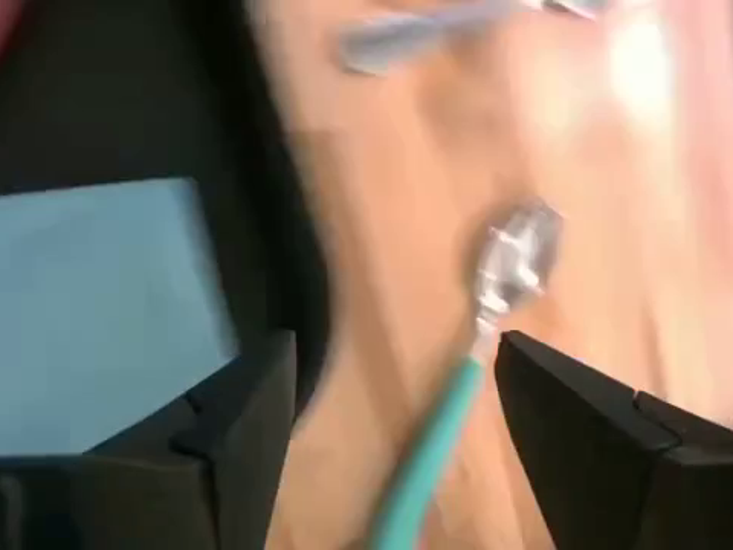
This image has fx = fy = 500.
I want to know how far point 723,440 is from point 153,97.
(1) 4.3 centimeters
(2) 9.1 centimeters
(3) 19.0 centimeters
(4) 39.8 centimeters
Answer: 3
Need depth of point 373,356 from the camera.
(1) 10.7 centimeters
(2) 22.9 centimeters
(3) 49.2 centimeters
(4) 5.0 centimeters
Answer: 2
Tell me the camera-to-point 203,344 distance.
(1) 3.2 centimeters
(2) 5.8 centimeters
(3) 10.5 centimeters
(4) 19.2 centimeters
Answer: 4
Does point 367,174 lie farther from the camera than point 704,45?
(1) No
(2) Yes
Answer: 1
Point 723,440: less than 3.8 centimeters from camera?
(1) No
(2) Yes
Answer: 1
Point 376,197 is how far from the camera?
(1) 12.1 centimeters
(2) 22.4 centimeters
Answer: 2
